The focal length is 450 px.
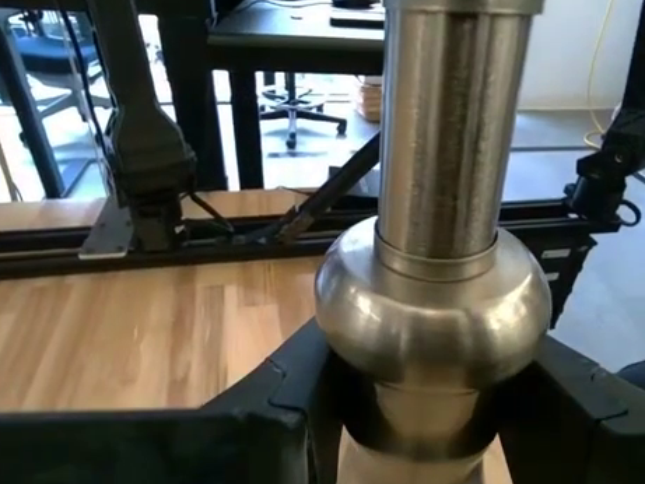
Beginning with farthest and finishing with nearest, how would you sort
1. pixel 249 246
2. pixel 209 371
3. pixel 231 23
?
1. pixel 231 23
2. pixel 249 246
3. pixel 209 371

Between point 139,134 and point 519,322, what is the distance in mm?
489

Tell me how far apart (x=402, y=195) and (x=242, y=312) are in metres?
0.466

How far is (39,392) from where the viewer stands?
0.427m

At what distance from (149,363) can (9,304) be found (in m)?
0.191

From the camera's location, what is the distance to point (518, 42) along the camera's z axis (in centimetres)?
5.5

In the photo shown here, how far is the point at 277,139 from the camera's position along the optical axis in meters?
2.903

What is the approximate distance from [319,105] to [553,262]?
2.770 metres

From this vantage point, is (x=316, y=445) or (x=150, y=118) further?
(x=150, y=118)

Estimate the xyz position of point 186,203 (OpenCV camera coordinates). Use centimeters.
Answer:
(-19.3, -5.5, 67.2)

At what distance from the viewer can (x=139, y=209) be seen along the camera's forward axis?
0.523 metres

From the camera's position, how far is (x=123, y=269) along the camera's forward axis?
0.568m

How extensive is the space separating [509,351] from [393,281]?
0.067ft

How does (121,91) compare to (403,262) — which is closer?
(403,262)

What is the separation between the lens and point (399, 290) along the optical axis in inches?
2.70

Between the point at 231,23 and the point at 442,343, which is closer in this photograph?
the point at 442,343

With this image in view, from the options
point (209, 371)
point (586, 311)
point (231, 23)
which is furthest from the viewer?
point (586, 311)

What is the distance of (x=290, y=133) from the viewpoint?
2.904m

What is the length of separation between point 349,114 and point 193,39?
8.484 feet

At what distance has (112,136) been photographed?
0.479 metres

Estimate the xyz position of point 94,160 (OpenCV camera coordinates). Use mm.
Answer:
(-1094, -394, 2289)

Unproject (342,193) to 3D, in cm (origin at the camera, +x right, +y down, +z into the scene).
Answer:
(2.7, -6.2, 59.0)

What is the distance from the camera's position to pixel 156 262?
567 millimetres
